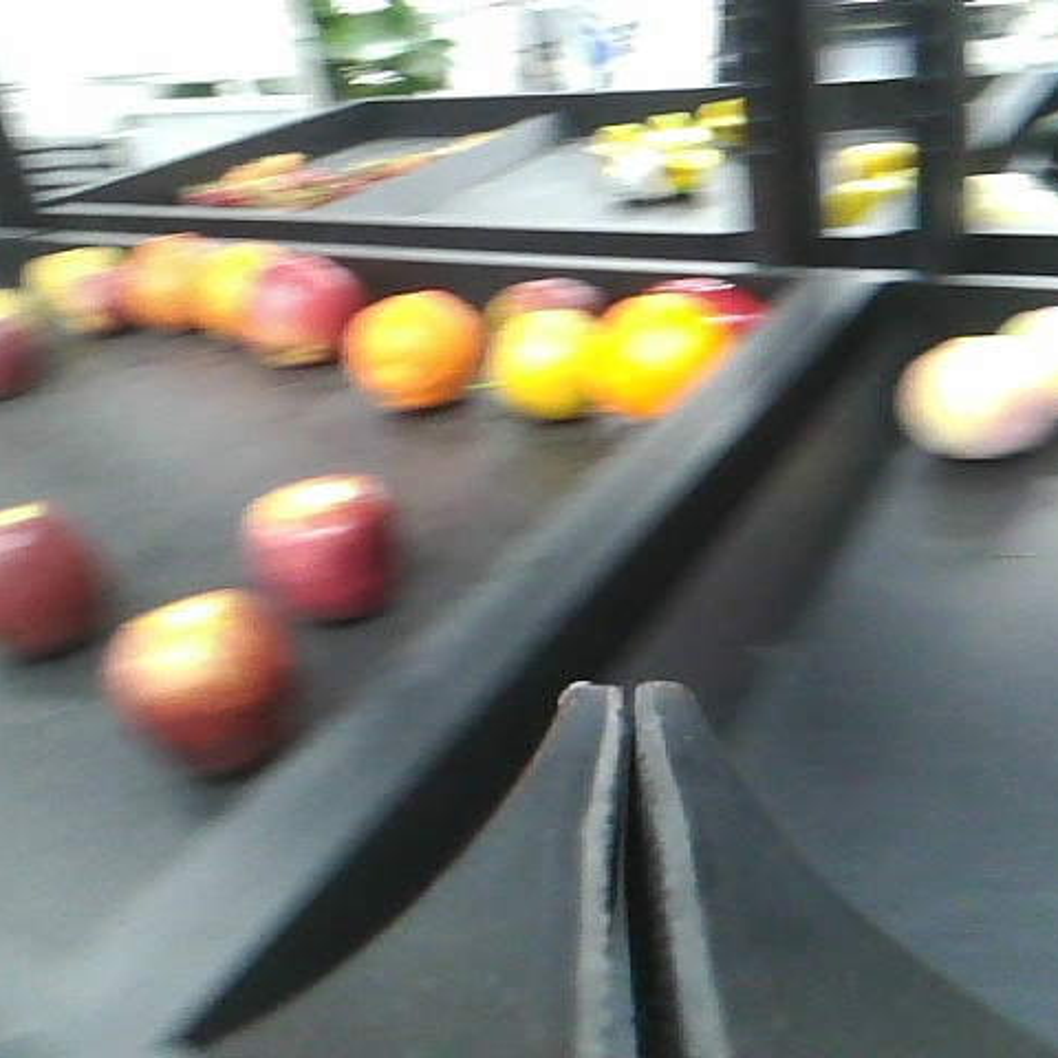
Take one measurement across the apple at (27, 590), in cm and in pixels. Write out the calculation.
Physical span ~ 8.1 cm
Endpoints: (6, 511), (45, 655)
Apparent span = sqrt((45 - 6)**2 + (655 - 511)**2) = 149 px
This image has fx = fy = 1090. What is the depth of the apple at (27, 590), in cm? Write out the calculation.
Depth = focal length * physical span / apparent span = 1090 * 8.1 / 149 = 59.3 cm
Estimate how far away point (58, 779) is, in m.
0.524
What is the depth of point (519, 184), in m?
1.588
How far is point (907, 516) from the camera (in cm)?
65.1
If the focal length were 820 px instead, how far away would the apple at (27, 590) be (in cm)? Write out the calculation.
Depth = focal length * physical span / apparent span = 820 * 8.1 / 149 = 44.6 cm
